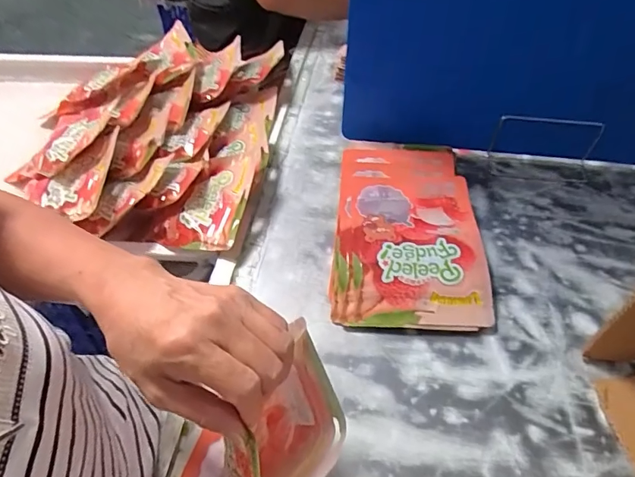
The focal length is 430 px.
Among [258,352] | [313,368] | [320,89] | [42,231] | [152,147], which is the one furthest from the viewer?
[320,89]

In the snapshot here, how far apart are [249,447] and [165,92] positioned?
2.330 feet

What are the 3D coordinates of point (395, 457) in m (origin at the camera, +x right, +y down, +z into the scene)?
(0.072, 0.202, 0.398)

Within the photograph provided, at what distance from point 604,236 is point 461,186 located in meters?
0.204

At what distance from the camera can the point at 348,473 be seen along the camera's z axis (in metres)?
0.387

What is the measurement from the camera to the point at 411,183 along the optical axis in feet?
1.938

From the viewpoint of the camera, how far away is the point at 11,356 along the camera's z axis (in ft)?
0.767

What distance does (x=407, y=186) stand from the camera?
589 millimetres

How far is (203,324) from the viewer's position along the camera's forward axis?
0.234 m

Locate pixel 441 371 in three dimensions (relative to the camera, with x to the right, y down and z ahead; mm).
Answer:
(129, 139, 450)

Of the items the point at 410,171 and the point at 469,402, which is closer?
the point at 469,402

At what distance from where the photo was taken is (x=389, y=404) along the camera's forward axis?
1.403ft

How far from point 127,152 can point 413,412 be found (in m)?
0.543

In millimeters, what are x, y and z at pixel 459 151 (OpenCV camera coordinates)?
(227, -139, 689)

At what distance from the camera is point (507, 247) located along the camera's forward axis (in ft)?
1.842

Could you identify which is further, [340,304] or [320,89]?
[320,89]

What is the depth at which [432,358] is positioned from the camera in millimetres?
459

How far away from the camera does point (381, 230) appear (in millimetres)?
537

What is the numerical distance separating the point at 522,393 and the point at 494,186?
315mm

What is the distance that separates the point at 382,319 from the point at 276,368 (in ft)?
0.819

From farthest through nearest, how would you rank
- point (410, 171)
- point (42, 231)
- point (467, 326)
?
point (410, 171)
point (467, 326)
point (42, 231)

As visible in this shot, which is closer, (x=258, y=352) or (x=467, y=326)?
(x=258, y=352)

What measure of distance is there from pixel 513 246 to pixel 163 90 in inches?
25.67
